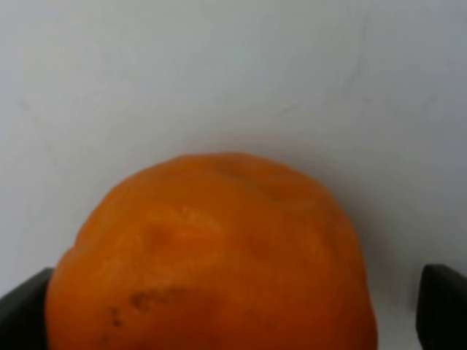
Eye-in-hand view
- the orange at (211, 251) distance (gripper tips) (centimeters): 4.6
